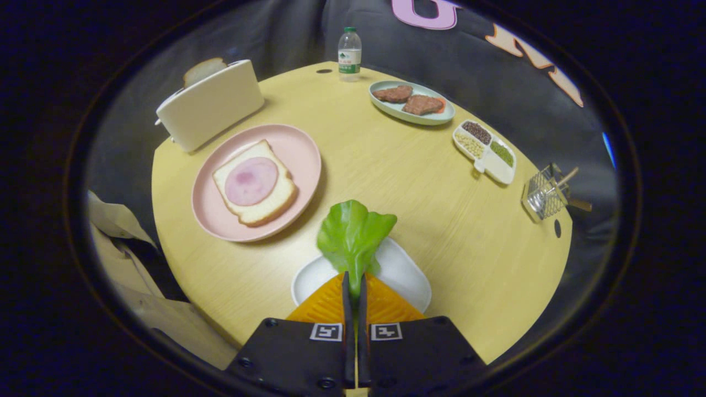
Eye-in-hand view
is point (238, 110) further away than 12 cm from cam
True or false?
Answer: True
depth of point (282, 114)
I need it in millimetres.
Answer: 322 mm
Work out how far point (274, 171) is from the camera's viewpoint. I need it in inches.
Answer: 8.5 in
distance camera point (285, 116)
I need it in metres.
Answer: 0.318 m
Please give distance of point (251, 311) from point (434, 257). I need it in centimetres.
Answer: 25.0 cm
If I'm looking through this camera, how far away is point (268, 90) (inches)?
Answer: 15.0 in
